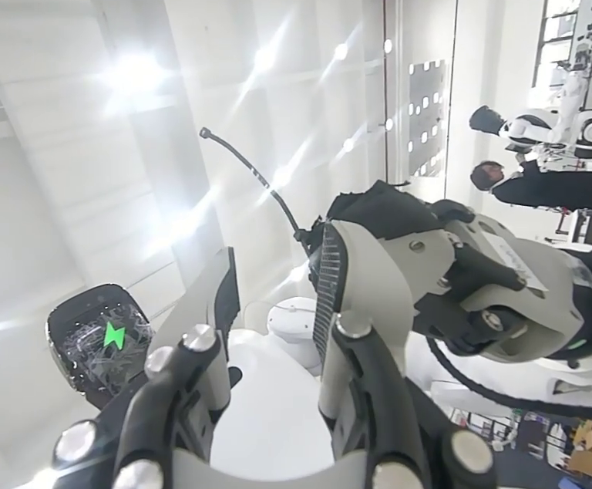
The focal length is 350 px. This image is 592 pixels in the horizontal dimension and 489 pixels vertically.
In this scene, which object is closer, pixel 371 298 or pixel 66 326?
pixel 371 298

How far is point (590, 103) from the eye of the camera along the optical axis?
2.76 meters

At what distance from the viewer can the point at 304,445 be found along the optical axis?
343mm

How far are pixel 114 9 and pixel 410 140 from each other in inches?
227.29

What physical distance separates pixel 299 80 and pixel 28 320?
18.116 ft

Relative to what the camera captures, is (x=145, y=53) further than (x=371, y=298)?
Yes

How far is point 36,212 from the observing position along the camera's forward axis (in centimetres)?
438.5

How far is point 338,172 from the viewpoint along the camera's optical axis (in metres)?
6.98

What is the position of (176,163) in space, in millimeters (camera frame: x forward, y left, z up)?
(5465, 1956, 1318)

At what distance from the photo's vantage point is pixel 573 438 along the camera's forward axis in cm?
393.4

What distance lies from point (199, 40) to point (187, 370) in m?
5.90

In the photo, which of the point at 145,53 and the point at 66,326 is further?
the point at 145,53

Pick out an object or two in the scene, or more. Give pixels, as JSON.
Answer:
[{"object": "zip tie", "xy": [250, 169]}]

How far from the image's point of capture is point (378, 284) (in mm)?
95

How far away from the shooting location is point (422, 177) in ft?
24.67

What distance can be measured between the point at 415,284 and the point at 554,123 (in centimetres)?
298.8

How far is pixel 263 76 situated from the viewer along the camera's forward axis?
5.54m

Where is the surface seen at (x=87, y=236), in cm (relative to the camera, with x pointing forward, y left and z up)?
(486.5, 310.3, 11.6)
